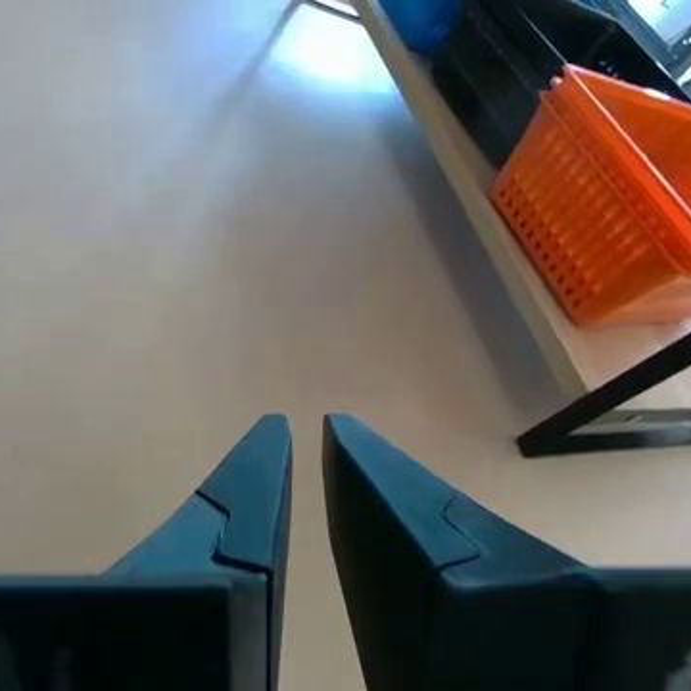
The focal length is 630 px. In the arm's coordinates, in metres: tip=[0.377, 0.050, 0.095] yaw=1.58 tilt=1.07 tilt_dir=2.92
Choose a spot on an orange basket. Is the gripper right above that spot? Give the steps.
Orange basket: pixel (659, 229)
Going straight down, the gripper lands at: (158, 615)
Error right in the image: about 0.162 m
Error up in the image: about 0.141 m
Image right, in the arm's axes = (cos(yaw), sin(yaw)) = (cos(1.58), sin(1.58)) = (-0.009, 1.000)
Image up, in the arm's axes = (-sin(yaw), cos(yaw)) = (-1.000, -0.009)
Move = error right * image right + error up * image up = 0.162 * (-0.009, 1.000) + 0.141 * (-1.000, -0.009) = (-0.142, 0.161) m
Target = tip + move = (0.377, 0.050) + (-0.142, 0.161) = (0.235, 0.211) m
Distance to move = sqrt((-0.142)^2 + 0.161^2) = 0.215 m
Lined up (within 0.02 m)? 0.215 >= 0.02, so no
